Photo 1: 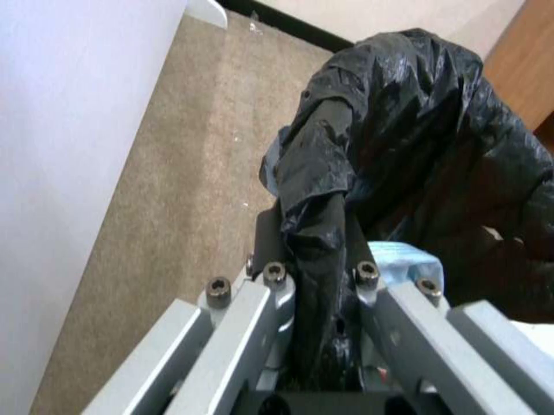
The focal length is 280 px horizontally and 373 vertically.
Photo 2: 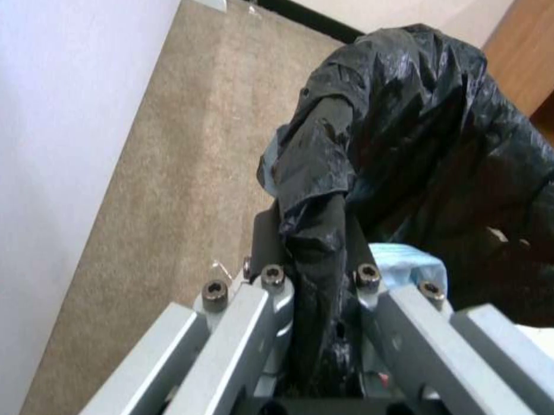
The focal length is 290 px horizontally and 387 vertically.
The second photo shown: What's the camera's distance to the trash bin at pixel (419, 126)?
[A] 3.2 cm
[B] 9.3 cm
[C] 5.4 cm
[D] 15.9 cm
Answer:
D
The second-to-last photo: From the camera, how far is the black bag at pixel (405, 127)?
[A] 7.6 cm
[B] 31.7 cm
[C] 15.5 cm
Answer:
C
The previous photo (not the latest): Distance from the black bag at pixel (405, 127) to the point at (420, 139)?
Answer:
1.8 cm
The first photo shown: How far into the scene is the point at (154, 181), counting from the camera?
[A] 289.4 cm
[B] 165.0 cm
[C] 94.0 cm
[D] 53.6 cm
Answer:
D
